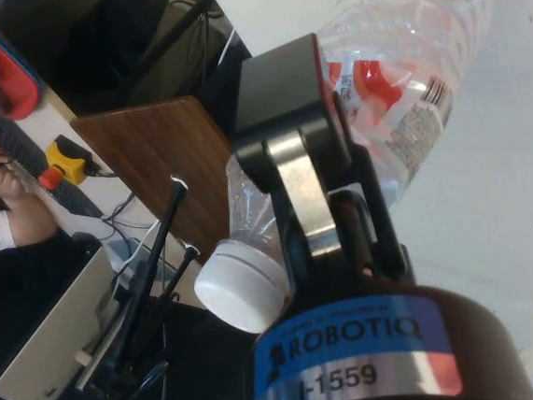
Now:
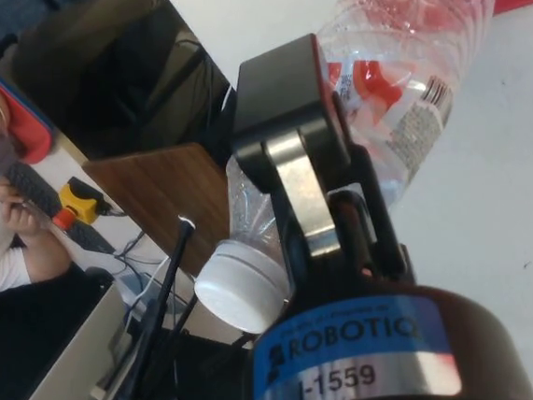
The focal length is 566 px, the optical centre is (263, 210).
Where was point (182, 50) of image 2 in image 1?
[175, 10]
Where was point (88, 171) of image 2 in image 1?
[76, 128]
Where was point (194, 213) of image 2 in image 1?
[188, 173]
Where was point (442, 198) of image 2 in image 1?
[452, 153]
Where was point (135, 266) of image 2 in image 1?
[124, 231]
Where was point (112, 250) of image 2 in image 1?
[100, 214]
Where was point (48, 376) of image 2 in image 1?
[32, 339]
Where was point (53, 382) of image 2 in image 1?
[38, 345]
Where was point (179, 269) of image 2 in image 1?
[170, 234]
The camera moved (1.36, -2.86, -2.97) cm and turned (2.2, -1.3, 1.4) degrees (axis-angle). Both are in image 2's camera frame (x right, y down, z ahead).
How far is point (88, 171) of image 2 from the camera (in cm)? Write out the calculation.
Same point in image 1: (76, 128)
Lens distortion: small
Corrected for the turn = (76, 128) rotated by (-2.2, 1.3, -1.4) degrees = (89, 155)
Shift in y = 155 - 171 = -16 px
Pixels from centre = 155 - 210 = -55 px
Depth = (focal length · move down - pixels from centre · move ahead) / shift = (566 · (-2.86) - (-55) · (-2.97)) / (-16) = (-1618.76 - 163.35) / (-16) = -1782.11 / (-16) = 111.4 cm
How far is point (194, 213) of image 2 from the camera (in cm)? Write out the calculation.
Same point in image 1: (188, 173)
Lens distortion: small
Corrected for the turn = (188, 173) rotated by (-2.2, 1.3, -1.4) degrees = (201, 197)
Shift in y = 197 - 213 = -16 px
Pixels from centre = 197 - 210 = -13 px
Depth = (focal length · move down - pixels from centre · move ahead) / shift = (566 · (-2.86) - (-13) · (-2.97)) / (-16) = (-1618.76 - 38.61) / (-16) = -1657.37 / (-16) = 103.6 cm
